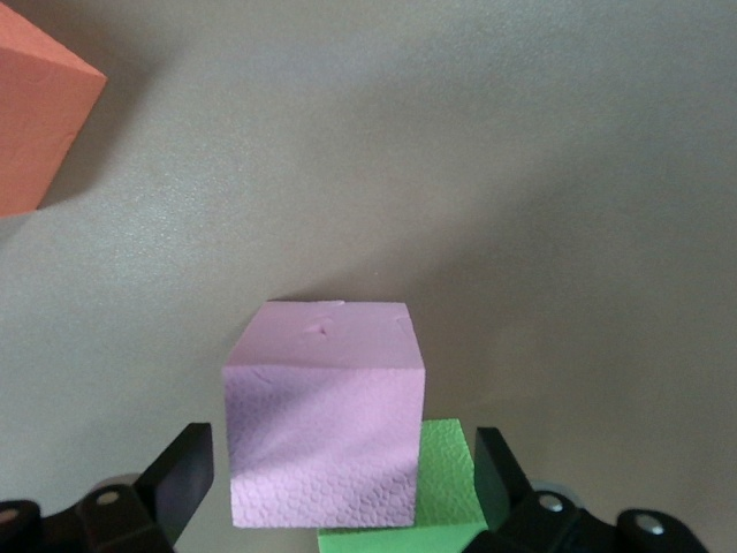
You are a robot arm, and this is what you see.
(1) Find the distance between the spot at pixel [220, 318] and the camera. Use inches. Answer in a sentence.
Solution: I'd say 7.5in.
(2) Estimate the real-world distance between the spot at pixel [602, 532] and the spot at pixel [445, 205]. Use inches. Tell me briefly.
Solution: About 4.7in.
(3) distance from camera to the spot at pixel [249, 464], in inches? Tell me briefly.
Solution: Roughly 5.5in.
